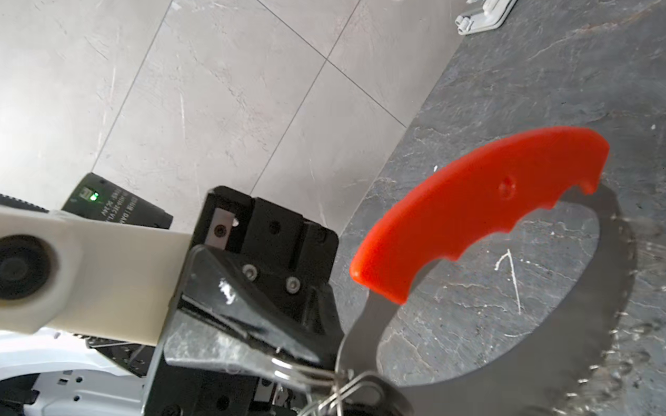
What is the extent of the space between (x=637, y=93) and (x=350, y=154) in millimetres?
483

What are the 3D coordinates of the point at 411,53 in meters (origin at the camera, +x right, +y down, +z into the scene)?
(0.159, -0.285, 0.719)

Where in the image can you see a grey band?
(517,396)

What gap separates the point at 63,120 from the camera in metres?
0.606

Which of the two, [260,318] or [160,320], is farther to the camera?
[160,320]

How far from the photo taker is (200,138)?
667 mm

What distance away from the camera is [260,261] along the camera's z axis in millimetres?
178

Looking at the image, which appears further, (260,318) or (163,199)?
(163,199)

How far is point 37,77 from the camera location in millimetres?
582

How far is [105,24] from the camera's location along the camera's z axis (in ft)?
1.923

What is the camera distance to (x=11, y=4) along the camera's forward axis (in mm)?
552

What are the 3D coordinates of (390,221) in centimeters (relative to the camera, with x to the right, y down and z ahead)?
(1.7, 0.4, 10.3)

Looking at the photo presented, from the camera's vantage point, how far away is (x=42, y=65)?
580 mm

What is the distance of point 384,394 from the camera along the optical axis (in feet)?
0.301

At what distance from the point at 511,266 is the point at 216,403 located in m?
0.312

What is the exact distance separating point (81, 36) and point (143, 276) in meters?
0.587

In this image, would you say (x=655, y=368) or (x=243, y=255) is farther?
(x=655, y=368)

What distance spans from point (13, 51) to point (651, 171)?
2.690 ft
